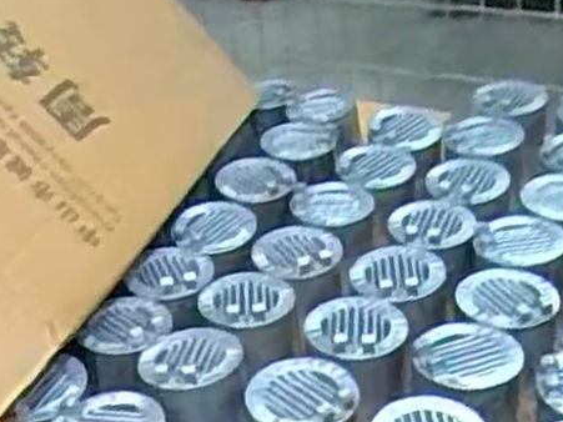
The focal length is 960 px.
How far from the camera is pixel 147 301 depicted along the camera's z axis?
86.9 cm

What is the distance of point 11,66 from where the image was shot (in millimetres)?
942

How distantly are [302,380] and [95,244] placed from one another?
0.240m

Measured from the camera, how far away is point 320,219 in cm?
98.0

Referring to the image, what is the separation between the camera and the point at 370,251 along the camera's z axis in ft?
2.978

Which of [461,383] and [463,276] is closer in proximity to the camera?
[461,383]

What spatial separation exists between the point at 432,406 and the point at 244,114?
565mm

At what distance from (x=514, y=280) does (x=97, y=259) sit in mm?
375

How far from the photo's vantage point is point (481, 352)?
2.508 ft

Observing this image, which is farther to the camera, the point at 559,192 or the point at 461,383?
the point at 559,192

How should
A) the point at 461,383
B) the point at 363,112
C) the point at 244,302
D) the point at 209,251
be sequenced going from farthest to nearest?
the point at 363,112 > the point at 209,251 > the point at 244,302 > the point at 461,383

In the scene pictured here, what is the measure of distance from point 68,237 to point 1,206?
0.066 metres

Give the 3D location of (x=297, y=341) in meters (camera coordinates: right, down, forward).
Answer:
(0.014, 0.109, 0.798)

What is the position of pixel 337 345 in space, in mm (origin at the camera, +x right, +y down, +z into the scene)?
(46, 109, 776)

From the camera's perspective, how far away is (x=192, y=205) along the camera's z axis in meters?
1.005

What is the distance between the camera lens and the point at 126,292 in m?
0.887

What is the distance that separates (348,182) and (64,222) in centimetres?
31.1

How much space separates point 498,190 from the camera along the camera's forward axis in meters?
0.971

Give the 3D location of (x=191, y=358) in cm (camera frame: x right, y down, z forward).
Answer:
(-7.4, 12.2, 78.1)

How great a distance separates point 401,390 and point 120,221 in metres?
0.297

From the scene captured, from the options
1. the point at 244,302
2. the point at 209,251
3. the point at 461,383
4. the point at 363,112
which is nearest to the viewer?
the point at 461,383

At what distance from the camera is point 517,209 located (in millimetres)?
947

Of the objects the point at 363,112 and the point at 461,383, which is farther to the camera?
the point at 363,112
